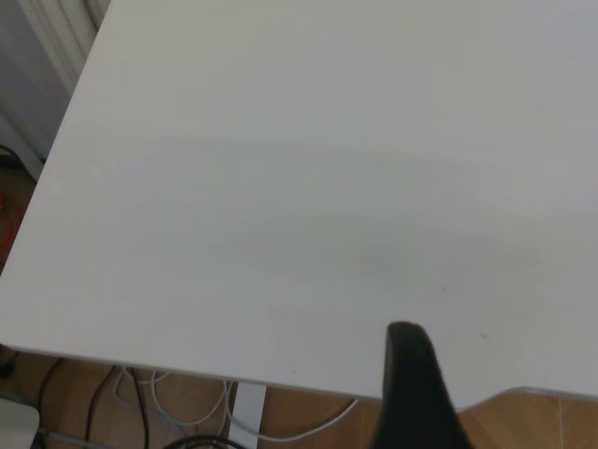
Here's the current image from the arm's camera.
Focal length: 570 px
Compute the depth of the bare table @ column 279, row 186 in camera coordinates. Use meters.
approximately 0.536 m
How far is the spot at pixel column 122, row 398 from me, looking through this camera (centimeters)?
approximately 156.4 cm
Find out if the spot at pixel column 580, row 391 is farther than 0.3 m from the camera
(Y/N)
Y
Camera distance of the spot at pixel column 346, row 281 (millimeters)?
approximately 491 mm
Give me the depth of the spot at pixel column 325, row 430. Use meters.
approximately 1.404 m
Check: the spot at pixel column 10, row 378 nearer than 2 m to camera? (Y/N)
Y
